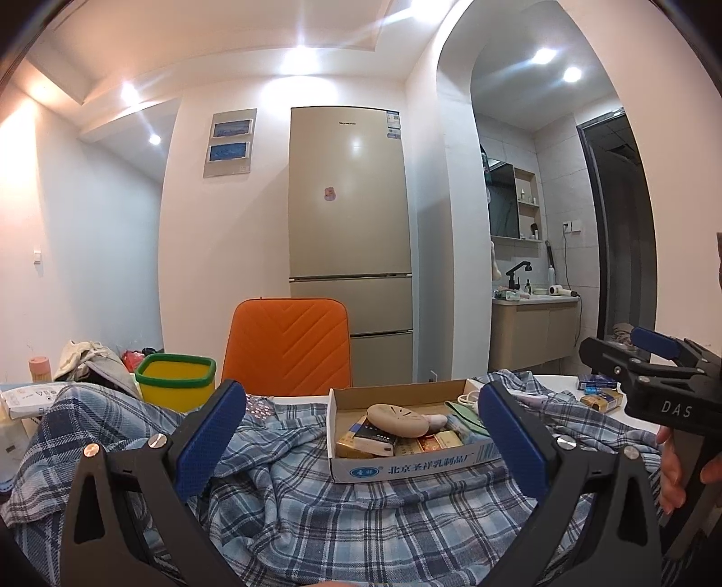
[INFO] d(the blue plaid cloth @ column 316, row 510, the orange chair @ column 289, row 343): 0.539 m
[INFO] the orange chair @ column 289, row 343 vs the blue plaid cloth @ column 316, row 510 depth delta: 0.512 m
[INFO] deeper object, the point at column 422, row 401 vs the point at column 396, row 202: The point at column 396, row 202
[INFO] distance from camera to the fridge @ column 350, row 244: 1.146 m
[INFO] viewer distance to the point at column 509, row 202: 1.779 m
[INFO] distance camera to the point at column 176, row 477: 0.056 m
